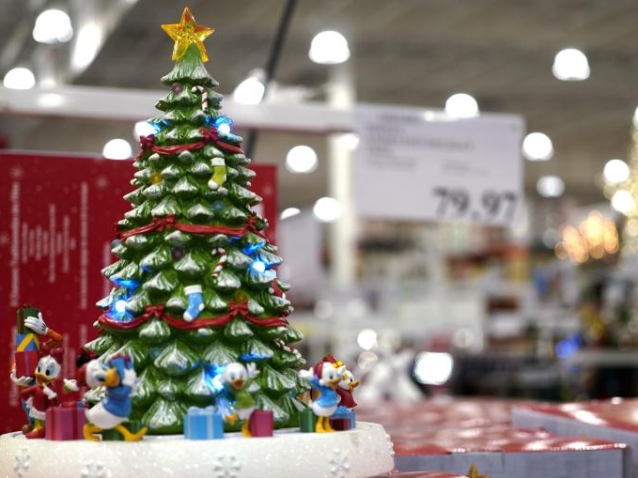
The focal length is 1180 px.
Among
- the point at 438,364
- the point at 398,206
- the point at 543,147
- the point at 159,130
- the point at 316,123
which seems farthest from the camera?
the point at 543,147

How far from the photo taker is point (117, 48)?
44.7 ft

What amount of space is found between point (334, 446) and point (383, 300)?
527 inches

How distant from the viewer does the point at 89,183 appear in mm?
2732

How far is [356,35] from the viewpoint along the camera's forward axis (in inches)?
500

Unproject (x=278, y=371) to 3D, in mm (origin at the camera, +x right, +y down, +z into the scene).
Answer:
(-64, 209, 1863)

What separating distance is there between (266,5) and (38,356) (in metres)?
9.96

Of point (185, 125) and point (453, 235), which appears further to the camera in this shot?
point (453, 235)

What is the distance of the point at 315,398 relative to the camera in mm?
1789

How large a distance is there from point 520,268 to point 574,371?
5318mm

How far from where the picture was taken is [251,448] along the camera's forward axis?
1636 millimetres

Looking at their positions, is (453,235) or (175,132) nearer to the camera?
(175,132)

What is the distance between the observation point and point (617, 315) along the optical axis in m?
9.26

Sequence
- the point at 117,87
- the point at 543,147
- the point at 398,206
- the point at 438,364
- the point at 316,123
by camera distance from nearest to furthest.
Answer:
the point at 316,123
the point at 398,206
the point at 438,364
the point at 543,147
the point at 117,87

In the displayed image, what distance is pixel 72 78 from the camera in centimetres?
1212

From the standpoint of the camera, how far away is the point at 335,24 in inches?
484

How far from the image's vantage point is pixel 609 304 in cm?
982

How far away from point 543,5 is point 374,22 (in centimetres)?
175

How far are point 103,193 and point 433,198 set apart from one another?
2.05 m

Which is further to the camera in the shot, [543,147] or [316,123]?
[543,147]

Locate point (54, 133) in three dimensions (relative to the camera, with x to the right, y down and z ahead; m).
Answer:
(-4.26, -1.69, 19.18)

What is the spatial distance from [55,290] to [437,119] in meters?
1.93

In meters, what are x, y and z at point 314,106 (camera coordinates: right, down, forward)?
(-0.01, -0.39, 3.51)
